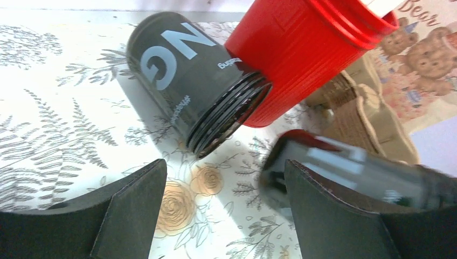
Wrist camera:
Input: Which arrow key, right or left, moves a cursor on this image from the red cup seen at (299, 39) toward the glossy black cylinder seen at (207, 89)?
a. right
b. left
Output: b. left
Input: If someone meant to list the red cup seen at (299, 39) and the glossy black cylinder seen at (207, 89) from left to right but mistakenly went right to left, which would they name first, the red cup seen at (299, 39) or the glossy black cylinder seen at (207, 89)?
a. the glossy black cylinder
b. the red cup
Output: b. the red cup
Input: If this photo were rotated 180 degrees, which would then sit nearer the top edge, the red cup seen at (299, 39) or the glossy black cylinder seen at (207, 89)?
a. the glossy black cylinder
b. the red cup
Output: a. the glossy black cylinder
